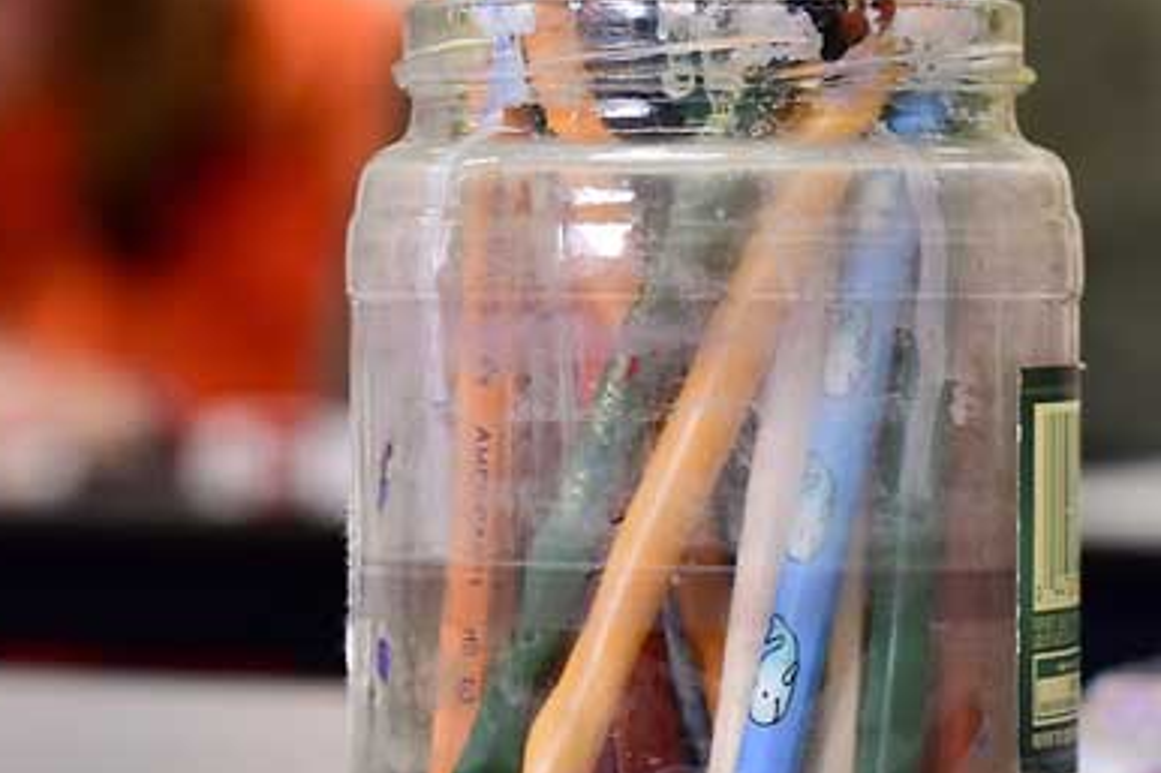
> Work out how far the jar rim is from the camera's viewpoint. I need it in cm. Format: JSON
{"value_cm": 54.4}
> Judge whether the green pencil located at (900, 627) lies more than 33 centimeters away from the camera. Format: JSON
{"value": true}
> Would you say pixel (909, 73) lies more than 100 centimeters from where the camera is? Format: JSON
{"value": false}
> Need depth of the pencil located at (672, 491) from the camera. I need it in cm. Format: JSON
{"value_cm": 53.8}
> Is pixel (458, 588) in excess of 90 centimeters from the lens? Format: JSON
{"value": false}
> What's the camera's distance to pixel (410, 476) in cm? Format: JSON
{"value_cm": 56.6}
